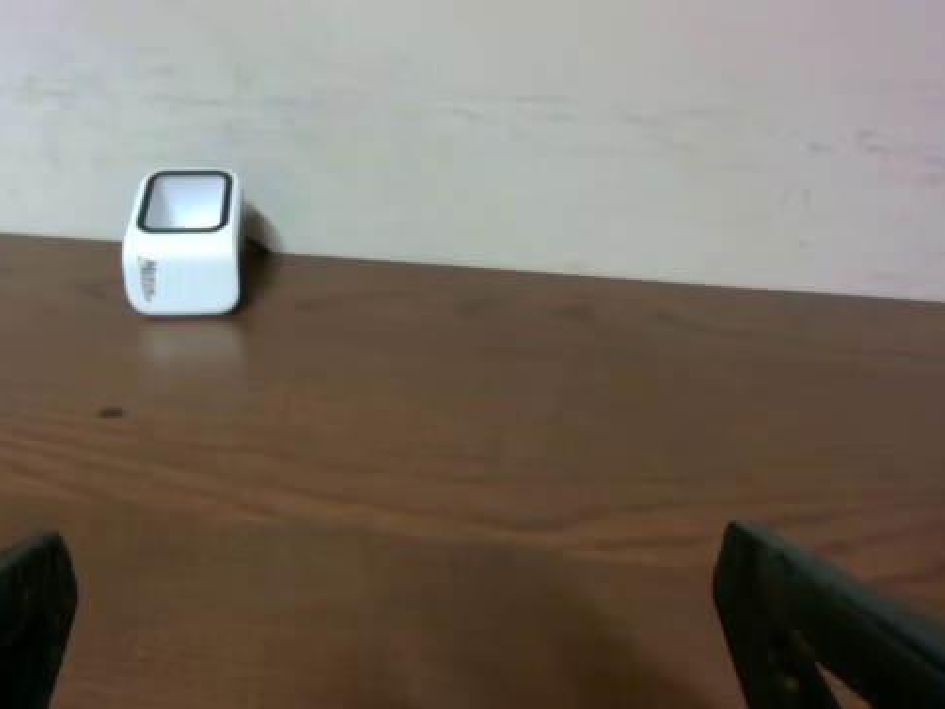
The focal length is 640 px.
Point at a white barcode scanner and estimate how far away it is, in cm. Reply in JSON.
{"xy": [182, 243], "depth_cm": 47.7}
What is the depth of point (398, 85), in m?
0.532
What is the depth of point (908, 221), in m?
0.539
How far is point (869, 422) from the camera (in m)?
0.404
